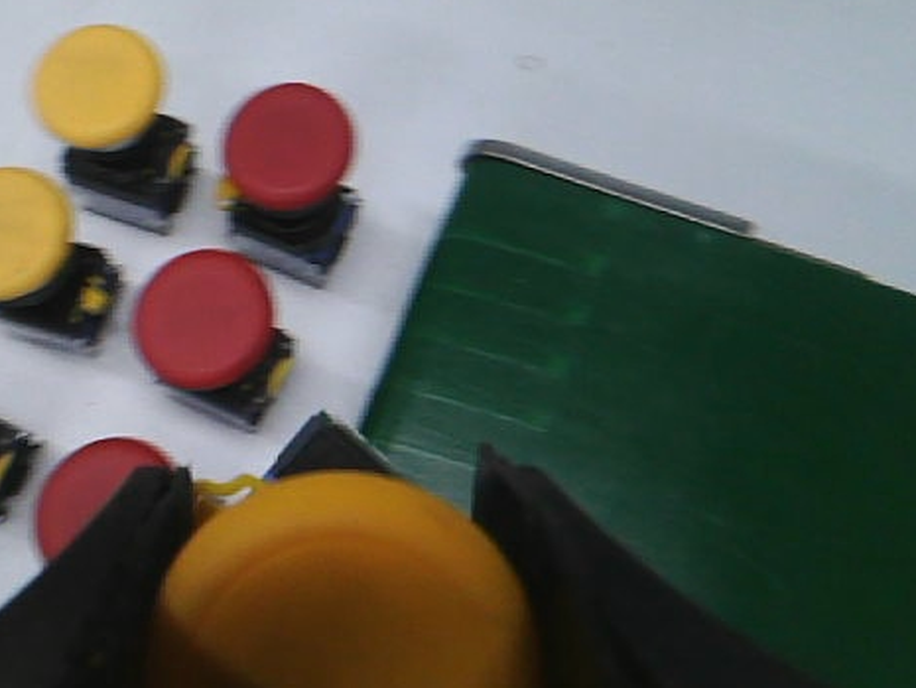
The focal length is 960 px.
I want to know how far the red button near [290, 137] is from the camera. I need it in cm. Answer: 26.7 centimetres.
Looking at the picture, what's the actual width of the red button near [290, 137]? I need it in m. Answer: 0.035 metres.
